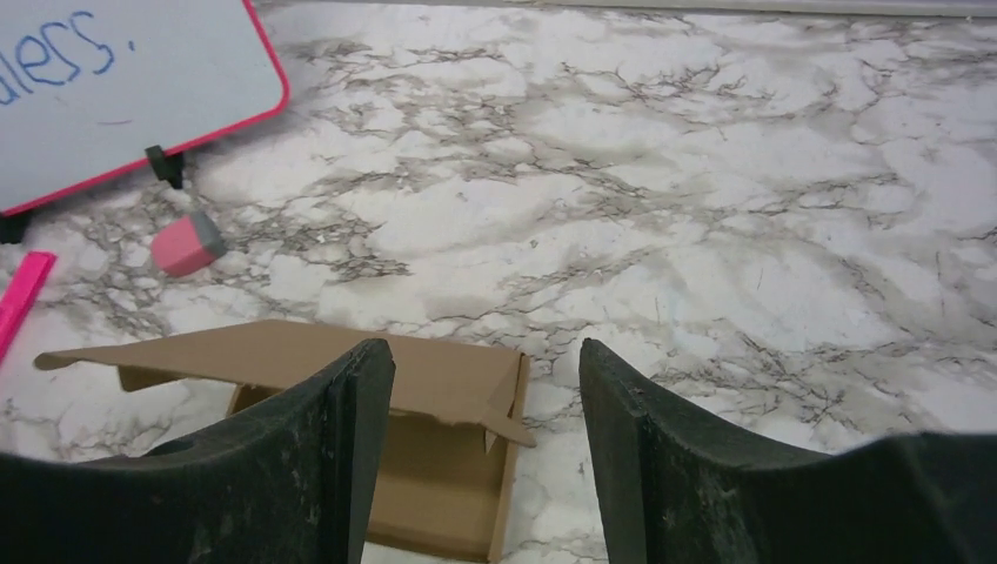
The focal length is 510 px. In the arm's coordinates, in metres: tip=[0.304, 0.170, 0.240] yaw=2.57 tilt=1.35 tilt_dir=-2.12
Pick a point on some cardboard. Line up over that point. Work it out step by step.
Cardboard: pixel (466, 452)
Spot straight below the gripper: (532, 464)
Gap right in the picture: about -0.045 m
Gap up in the picture: about 0.009 m
Picture right, in the arm's axes = (cos(yaw), sin(yaw)) = (cos(2.57), sin(2.57)) = (-0.841, 0.541)
Picture up, in the arm's axes = (-sin(yaw), cos(yaw)) = (-0.541, -0.841)
Move = gap right * picture right + gap up * picture up = -0.045 * (-0.841, 0.541) + 0.009 * (-0.541, -0.841) = (0.033, -0.032) m
Target = tip + move = (0.304, 0.170) + (0.033, -0.032) = (0.337, 0.138) m
Distance to move = sqrt(0.033^2 + (-0.032)^2) = 0.046 m
Lined up before moving (within 0.02 m)? 0.046 >= 0.02, so no
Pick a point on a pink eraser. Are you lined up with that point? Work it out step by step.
Pink eraser: pixel (188, 243)
Spot straight below the gripper: (532, 464)
Gap right in the picture: about -0.281 m
Gap up in the picture: about 0.178 m
Picture right, in the arm's axes = (cos(yaw), sin(yaw)) = (cos(2.57), sin(2.57)) = (-0.841, 0.541)
Picture up, in the arm's axes = (-sin(yaw), cos(yaw)) = (-0.541, -0.841)
Move = gap right * picture right + gap up * picture up = -0.281 * (-0.841, 0.541) + 0.178 * (-0.541, -0.841) = (0.140, -0.302) m
Target = tip + move = (0.304, 0.170) + (0.140, -0.302) = (0.444, -0.132) m
Distance to move = sqrt(0.140^2 + (-0.302)^2) = 0.333 m
Lined up (within 0.02 m)? 0.333 >= 0.02, so no
